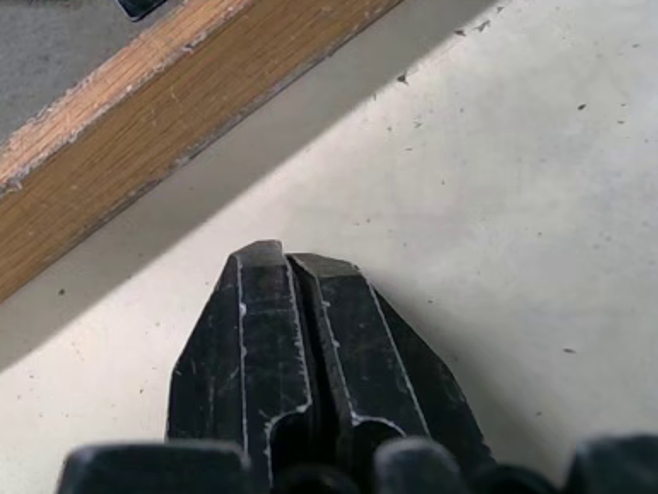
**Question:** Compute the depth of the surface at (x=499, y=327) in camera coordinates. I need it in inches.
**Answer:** approx. 4.2 in

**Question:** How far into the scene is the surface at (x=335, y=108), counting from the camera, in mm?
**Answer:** approx. 132 mm

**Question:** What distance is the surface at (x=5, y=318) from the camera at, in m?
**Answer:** approx. 0.130 m

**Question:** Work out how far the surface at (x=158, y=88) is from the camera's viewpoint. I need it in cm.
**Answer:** approx. 11.4 cm

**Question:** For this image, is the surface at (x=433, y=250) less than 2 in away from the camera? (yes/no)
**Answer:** no

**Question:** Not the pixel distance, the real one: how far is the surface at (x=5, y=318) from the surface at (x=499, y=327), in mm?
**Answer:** approx. 94 mm

